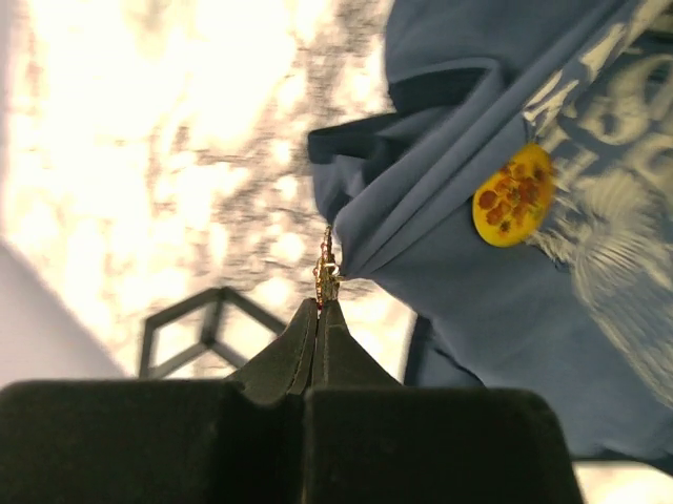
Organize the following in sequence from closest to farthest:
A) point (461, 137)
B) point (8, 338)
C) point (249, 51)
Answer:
point (461, 137), point (249, 51), point (8, 338)

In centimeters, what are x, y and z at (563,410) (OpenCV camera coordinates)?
(13.0, 8.9, 23.8)

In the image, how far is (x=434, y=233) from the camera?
0.218 metres

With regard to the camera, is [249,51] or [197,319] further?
[197,319]

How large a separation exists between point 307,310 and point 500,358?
15.9cm

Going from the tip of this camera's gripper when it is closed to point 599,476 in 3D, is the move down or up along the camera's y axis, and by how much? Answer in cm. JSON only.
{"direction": "down", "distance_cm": 11.6}

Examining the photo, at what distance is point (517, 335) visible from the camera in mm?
236

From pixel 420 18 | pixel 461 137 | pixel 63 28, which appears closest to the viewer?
pixel 461 137

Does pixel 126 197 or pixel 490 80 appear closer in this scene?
pixel 490 80

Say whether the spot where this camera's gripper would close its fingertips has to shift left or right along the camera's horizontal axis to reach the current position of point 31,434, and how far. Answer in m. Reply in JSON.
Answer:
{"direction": "left", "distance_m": 0.017}

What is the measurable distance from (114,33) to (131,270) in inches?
8.40

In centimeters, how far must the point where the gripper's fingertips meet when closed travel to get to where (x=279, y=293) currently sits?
18.3

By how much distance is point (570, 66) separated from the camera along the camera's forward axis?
181mm

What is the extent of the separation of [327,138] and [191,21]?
0.137 m

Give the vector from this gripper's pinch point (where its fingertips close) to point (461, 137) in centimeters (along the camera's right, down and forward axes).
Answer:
(6.3, -7.5, 4.2)

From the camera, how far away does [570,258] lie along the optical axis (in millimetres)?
214

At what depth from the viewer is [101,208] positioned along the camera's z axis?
1.328 ft

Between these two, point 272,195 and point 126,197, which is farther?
point 126,197

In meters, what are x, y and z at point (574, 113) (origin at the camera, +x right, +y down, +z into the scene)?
(0.109, -0.067, 0.190)

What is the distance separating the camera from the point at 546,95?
18.3cm

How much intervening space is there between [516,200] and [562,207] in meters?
0.024

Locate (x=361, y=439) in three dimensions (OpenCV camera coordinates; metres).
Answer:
(0.002, 0.014, 0.031)

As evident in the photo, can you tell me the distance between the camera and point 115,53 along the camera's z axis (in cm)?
33.3

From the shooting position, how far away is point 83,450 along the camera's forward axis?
0.100 feet

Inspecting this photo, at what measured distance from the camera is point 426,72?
21.7 centimetres

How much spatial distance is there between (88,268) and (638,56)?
19.64 inches

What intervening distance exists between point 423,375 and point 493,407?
0.259 meters
